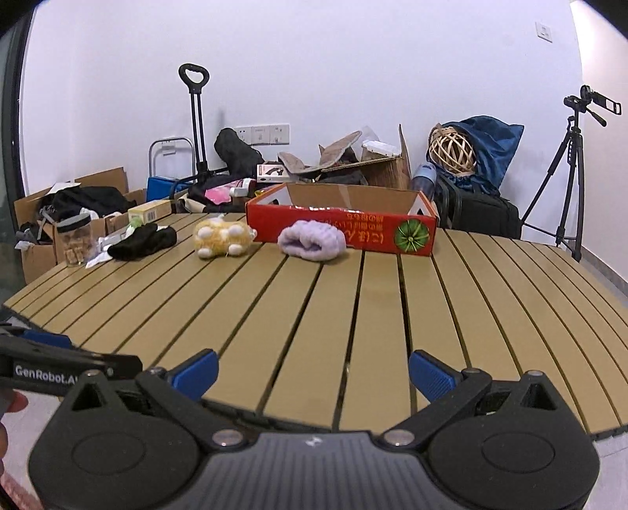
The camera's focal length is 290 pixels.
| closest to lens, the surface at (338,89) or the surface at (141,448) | The surface at (141,448) |
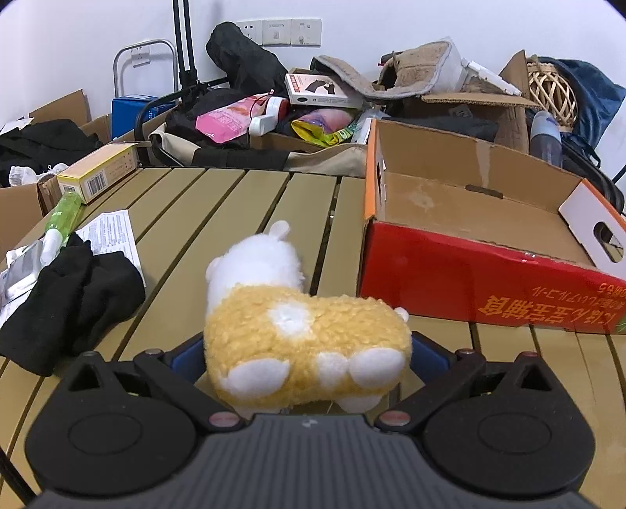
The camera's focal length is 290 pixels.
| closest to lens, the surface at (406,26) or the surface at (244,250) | The surface at (244,250) |
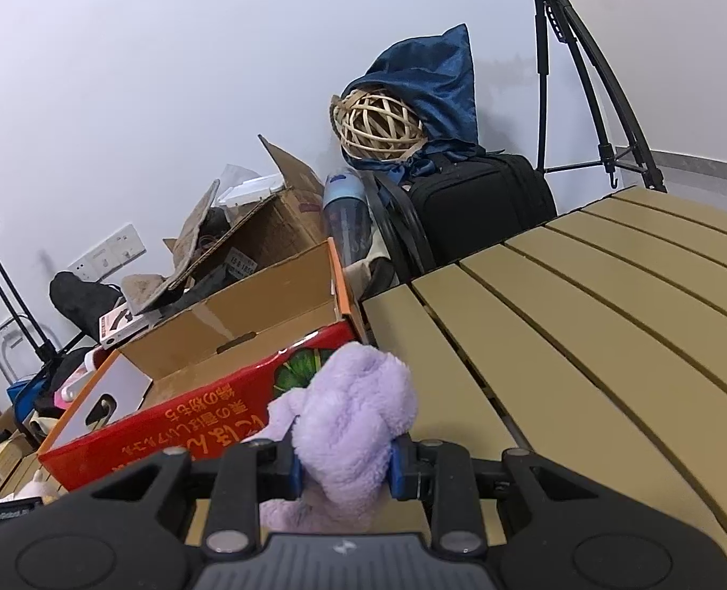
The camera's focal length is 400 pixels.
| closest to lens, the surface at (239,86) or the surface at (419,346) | The surface at (419,346) |
